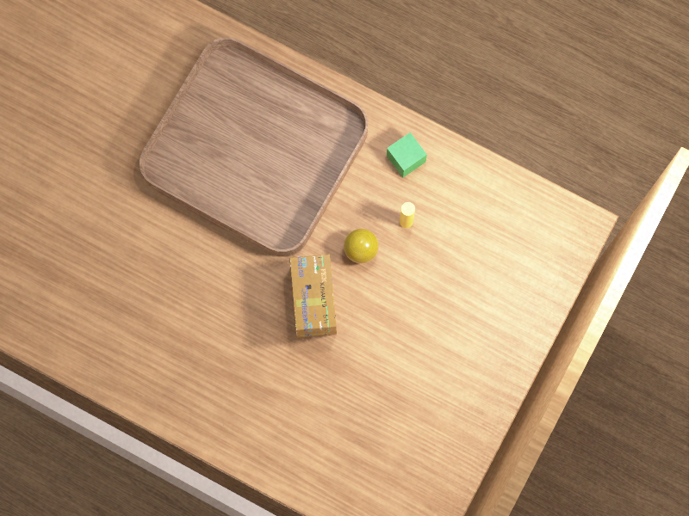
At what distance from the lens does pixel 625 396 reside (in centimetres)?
331.7

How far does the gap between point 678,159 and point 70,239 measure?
100.7 centimetres

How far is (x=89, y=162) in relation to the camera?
2699 millimetres

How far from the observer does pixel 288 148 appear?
8.859 ft

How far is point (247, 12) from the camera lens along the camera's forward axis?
349.0cm

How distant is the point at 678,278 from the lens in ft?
11.048

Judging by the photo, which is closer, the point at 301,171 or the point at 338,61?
the point at 301,171

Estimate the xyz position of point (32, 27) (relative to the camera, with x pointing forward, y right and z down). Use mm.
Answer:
(2748, -527, -389)

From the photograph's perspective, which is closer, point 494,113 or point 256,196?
point 256,196

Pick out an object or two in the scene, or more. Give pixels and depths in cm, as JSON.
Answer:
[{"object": "cylinder", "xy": [406, 214], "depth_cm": 258.9}, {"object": "ball", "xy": [361, 246], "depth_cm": 261.1}]

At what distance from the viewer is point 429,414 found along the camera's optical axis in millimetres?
2611

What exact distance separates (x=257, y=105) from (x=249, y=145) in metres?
0.071

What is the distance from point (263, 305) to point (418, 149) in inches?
14.15

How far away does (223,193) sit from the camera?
2685 mm

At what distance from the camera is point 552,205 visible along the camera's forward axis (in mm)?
2682

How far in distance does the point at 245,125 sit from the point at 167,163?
0.144m

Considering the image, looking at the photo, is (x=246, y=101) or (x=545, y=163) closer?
(x=246, y=101)

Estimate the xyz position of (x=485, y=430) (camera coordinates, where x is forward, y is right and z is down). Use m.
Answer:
(2.606, 0.226, 0.277)
